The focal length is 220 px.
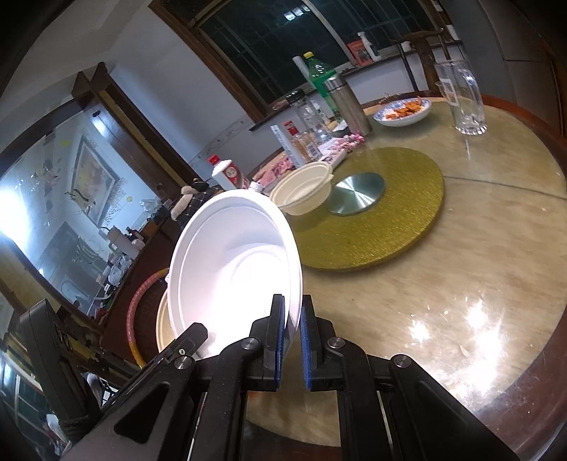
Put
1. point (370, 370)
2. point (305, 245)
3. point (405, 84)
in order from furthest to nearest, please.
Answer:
1. point (405, 84)
2. point (305, 245)
3. point (370, 370)

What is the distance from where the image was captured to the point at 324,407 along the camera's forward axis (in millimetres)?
196

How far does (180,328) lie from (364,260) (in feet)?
0.79

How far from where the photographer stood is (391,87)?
1191 mm

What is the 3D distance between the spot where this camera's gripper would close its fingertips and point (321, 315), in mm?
181

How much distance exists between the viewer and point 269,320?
97 millimetres

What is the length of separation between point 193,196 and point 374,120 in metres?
0.72

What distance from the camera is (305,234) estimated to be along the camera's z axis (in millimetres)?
399

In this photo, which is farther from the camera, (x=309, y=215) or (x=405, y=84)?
(x=405, y=84)

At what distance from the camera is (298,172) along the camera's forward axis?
487mm

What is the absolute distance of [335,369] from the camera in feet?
0.23

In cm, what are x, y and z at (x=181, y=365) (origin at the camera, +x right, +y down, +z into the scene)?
(-4.0, 4.5, 6.4)

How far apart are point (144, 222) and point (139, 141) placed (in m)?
0.72

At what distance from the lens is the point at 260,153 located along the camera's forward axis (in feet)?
5.95

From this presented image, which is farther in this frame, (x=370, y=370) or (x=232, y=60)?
(x=232, y=60)

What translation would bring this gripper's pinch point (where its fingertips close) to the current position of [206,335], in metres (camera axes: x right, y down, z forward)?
(-0.074, 0.045, 0.041)

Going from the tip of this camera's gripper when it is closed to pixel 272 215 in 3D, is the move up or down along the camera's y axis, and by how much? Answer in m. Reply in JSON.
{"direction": "up", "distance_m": 0.053}

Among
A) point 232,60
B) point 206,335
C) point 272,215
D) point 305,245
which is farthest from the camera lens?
point 232,60

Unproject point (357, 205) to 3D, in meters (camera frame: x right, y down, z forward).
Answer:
(0.118, -0.065, 0.362)

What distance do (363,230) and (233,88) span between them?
1.72m

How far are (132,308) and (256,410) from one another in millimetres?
1170

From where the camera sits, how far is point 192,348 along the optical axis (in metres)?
0.15

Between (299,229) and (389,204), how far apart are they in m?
0.18

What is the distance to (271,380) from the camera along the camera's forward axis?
0.07 meters

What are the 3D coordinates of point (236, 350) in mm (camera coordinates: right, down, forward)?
(-20, 41, 75)

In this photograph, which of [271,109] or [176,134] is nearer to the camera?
[271,109]

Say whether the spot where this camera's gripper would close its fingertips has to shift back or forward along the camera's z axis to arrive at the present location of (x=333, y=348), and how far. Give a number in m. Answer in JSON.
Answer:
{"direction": "back", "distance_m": 0.052}
